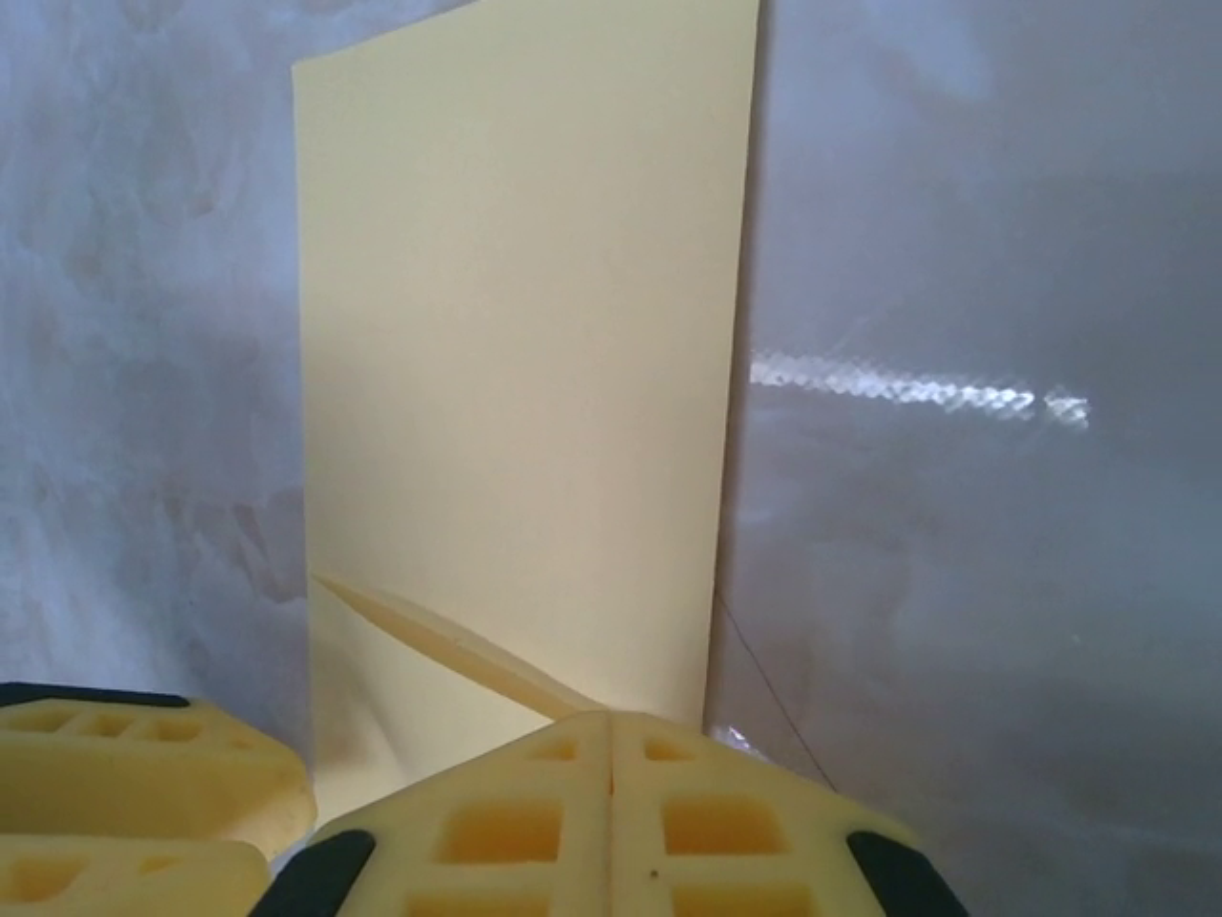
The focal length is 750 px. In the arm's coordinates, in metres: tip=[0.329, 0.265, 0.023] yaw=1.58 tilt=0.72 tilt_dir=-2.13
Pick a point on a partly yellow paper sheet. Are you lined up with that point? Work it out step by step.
Partly yellow paper sheet: pixel (524, 167)
Spot straight below the gripper: (675, 712)
Offset right in the picture ≈ -0.024 m
Offset up in the picture ≈ 0.077 m
Picture right, in the arm's axes = (cos(yaw), sin(yaw)) = (cos(1.58), sin(1.58)) = (-0.009, 1.000)
Picture up, in the arm's axes = (-sin(yaw), cos(yaw)) = (-1.000, -0.009)
Move = offset right × picture right + offset up × picture up = -0.024 × (-0.009, 1.000) + 0.077 × (-1.000, -0.009) = (-0.077, -0.025) m
Target = tip + move = (0.329, 0.265) + (-0.077, -0.025) = (0.252, 0.240) m
Length of the move = √((-0.077)² + (-0.025)²) = 0.081 m
Lined up (within 0.02 m)? 0.081 ≥ 0.02, so no
